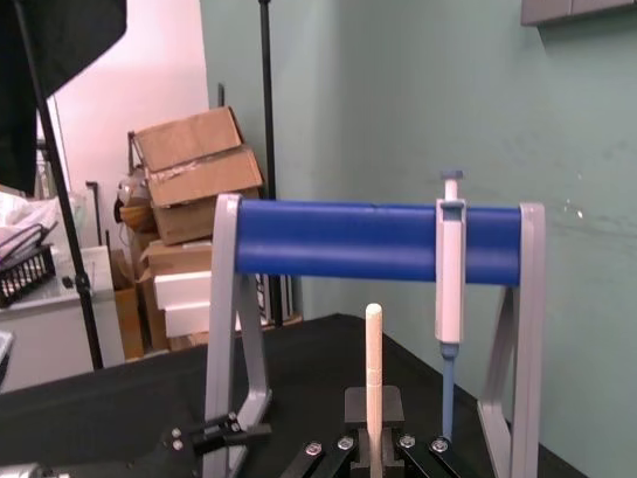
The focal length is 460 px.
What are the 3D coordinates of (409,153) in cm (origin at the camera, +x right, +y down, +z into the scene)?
(20.9, -19.6, 104.3)

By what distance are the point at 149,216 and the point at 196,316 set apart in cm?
60.3

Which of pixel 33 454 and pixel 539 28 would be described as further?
pixel 539 28

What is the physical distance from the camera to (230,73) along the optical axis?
209.5 cm

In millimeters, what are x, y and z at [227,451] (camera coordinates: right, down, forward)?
(-84, 198, 433)

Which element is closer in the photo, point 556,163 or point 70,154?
point 556,163

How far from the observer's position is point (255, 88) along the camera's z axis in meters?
1.86

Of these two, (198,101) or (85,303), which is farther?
(198,101)

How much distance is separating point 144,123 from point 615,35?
7.400 feet

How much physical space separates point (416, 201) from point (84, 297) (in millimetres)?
759

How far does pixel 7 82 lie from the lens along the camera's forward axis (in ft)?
3.19

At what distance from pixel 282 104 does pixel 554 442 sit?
1.30m

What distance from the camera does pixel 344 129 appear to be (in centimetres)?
128.3

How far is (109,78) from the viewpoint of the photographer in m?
2.29

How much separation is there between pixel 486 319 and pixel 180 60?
2.13 m

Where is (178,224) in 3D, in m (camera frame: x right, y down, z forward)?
(-0.512, -0.052, 1.717)

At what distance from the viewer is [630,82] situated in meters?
0.60

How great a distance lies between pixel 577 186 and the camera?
0.69 meters

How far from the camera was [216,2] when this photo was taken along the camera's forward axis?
212.4 centimetres

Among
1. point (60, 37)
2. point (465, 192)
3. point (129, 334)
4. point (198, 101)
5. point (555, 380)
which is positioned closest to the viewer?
point (555, 380)

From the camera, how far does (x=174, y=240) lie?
1738mm

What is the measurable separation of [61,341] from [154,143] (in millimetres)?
812

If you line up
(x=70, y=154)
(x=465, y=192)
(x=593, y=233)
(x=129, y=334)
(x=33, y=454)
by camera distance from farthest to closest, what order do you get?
(x=70, y=154), (x=129, y=334), (x=465, y=192), (x=593, y=233), (x=33, y=454)
